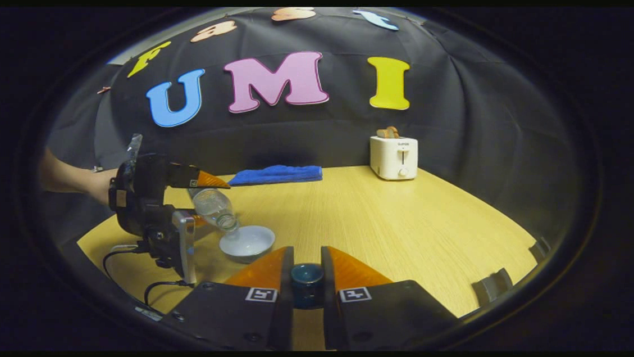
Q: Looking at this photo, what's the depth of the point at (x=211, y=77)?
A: 0.55 metres
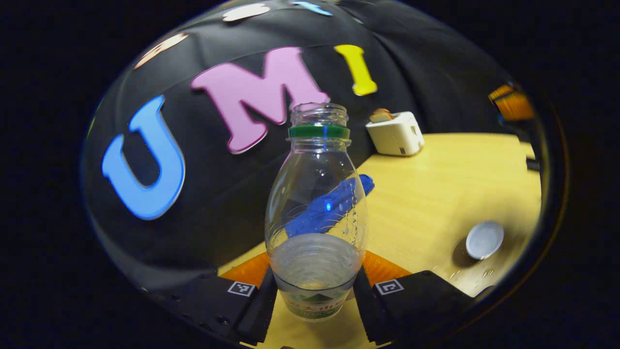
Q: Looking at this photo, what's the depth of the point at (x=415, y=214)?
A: 0.24 metres
